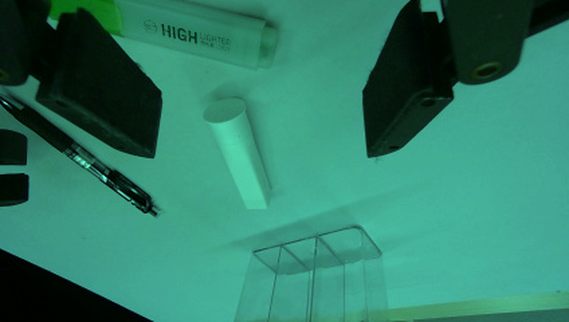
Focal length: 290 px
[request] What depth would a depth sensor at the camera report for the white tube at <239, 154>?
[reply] 190 millimetres
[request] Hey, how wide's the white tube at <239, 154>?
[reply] 23 millimetres
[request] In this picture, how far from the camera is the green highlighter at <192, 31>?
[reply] 146 millimetres
